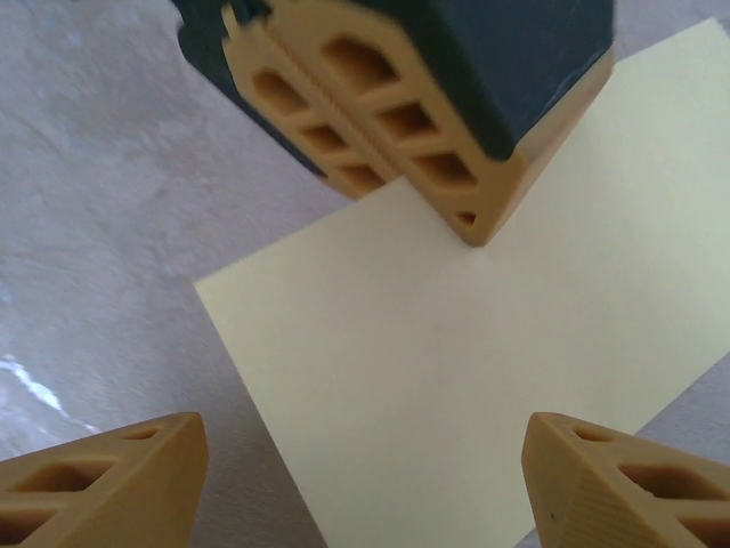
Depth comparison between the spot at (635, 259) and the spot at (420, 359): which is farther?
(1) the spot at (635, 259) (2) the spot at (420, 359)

1

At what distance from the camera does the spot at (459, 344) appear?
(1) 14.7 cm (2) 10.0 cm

2

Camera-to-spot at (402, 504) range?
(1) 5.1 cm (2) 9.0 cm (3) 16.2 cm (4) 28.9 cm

2

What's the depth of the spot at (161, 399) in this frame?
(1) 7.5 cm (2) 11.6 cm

2

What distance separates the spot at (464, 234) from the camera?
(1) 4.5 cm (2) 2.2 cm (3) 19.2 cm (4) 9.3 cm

4

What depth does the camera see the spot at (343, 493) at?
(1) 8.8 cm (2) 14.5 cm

1

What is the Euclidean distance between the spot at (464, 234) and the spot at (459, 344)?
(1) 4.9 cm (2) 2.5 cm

2

